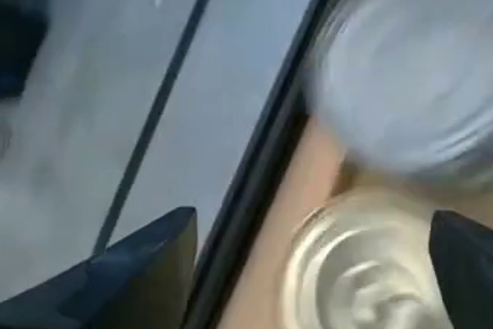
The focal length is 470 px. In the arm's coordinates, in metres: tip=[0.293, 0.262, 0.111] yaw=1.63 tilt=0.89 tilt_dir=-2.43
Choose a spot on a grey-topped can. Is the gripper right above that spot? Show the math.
Grey-topped can: pixel (434, 71)
Going straight down, the gripper lands at: (460, 259)
Gap right in the picture ≈ 0.015 m, ignoring height (the point only appears left of the landing spot because of the viewpoint)
Gap up in the picture ≈ 0.058 m
Picture right, in the arm's axes = (cos(yaw), sin(yaw)) = (cos(1.63), sin(1.63)) = (-0.059, 0.998)
Picture up, in the arm's axes = (-sin(yaw), cos(yaw)) = (-0.998, -0.059)
Move = gap right × picture right + gap up × picture up = 0.015 × (-0.059, 0.998) + 0.058 × (-0.998, -0.059) = (-0.059, 0.012) m
Goal = tip + move = (0.293, 0.262) + (-0.059, 0.012) = (0.234, 0.274) m
Length of the move = √((-0.059)² + 0.012²) = 0.060 m
Lined up (within 0.02 m)? 0.060 ≥ 0.02, so no
